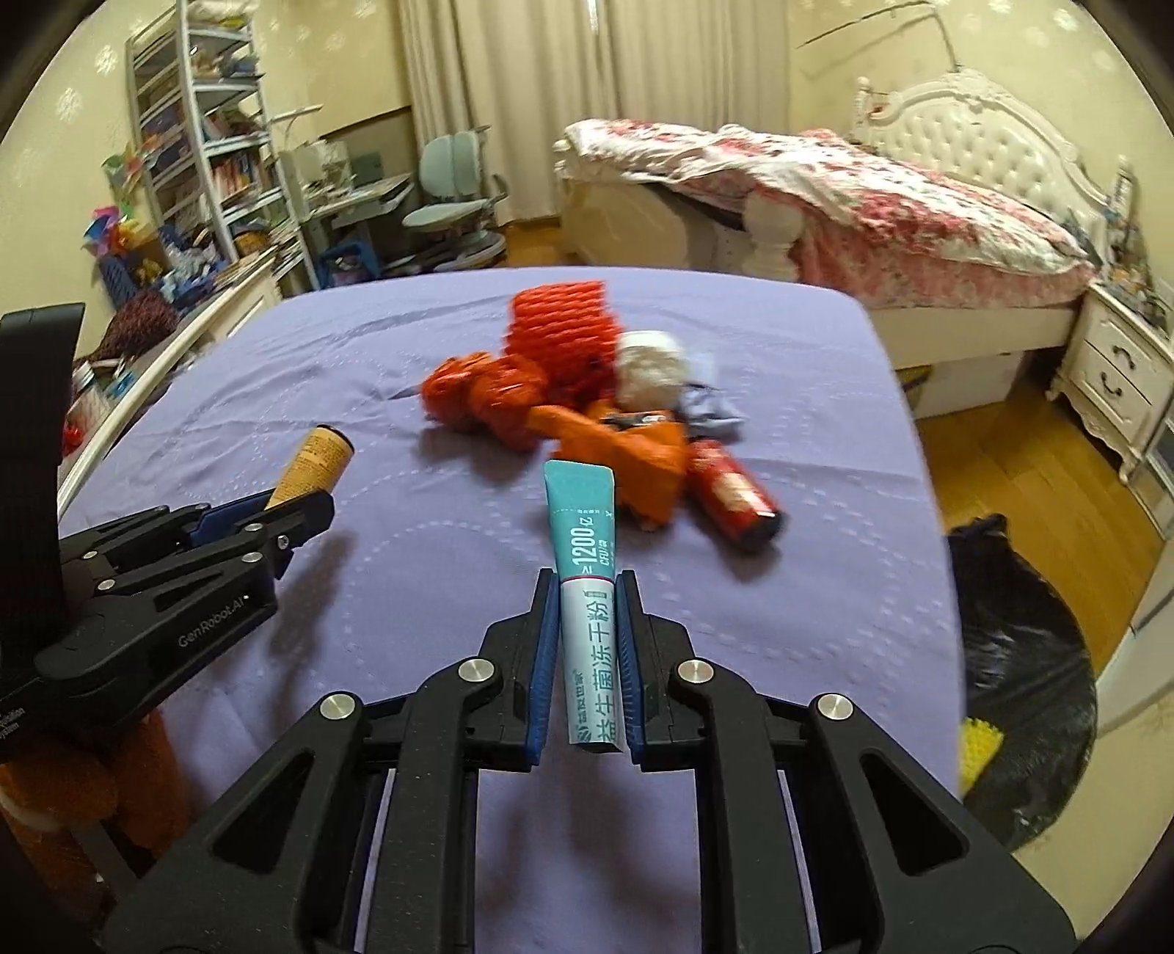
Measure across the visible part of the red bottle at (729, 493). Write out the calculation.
Real size ≈ 2.3 cm
Edges: (707, 513), (750, 475)
Size in the image = √((750 − 707)² + (513 − 475)²) = 57 px
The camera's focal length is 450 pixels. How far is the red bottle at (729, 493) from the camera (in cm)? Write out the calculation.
Distance from the camera = focal length × real size ÷ size in the image = 450 × 2.3 ÷ 57 = 18.2 cm
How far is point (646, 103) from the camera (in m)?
2.10
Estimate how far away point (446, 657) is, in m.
0.16
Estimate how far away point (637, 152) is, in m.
0.91
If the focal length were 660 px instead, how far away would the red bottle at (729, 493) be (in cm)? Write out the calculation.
Distance from the camera = focal length × real size ÷ size in the image = 660 × 2.3 ÷ 57 = 26.6 cm
